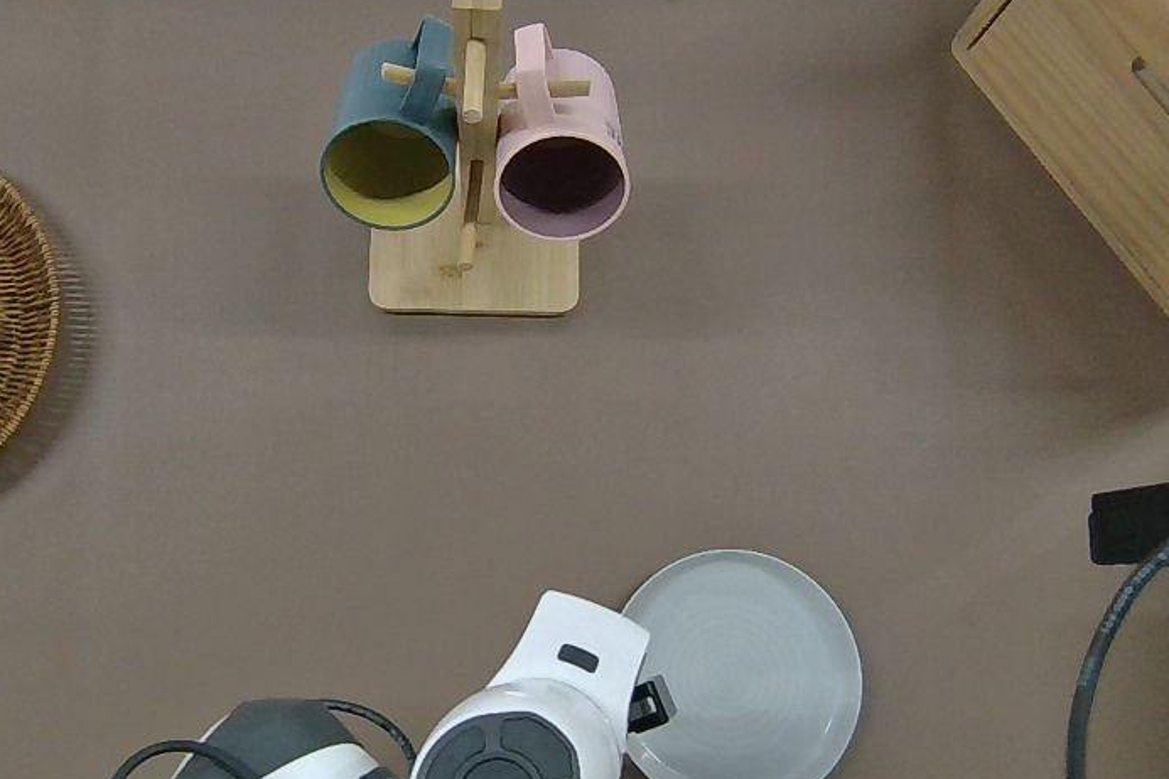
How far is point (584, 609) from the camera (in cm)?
63.1
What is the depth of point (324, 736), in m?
0.540
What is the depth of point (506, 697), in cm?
49.5
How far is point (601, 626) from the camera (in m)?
0.626
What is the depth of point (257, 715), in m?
0.533
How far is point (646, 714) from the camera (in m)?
0.703
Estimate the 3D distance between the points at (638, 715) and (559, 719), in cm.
22.7
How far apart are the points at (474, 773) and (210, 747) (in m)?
0.130
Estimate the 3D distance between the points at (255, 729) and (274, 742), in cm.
1.0
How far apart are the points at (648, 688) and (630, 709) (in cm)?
1.7
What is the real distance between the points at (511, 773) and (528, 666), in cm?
14.7
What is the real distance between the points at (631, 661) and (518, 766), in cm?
16.0
